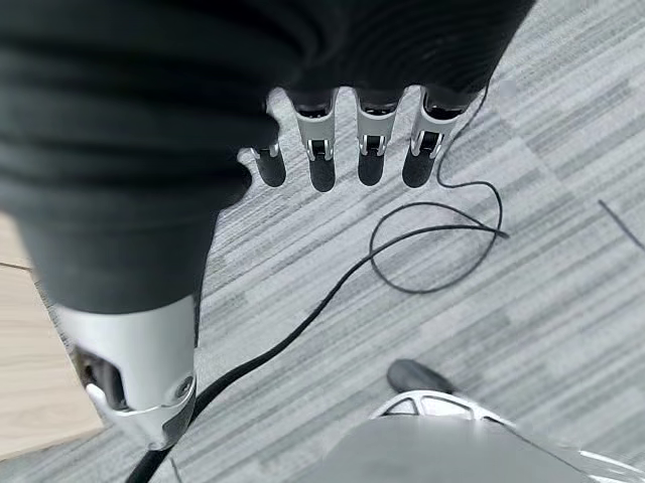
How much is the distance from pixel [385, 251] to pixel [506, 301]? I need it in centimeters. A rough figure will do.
22 centimeters
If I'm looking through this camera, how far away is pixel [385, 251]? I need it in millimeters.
627 millimeters
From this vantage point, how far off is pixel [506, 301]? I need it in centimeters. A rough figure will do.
56 centimeters
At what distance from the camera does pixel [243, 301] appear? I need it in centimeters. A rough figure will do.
68 centimeters
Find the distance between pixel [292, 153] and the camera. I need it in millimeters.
729 millimeters
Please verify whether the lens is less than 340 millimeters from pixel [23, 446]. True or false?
false
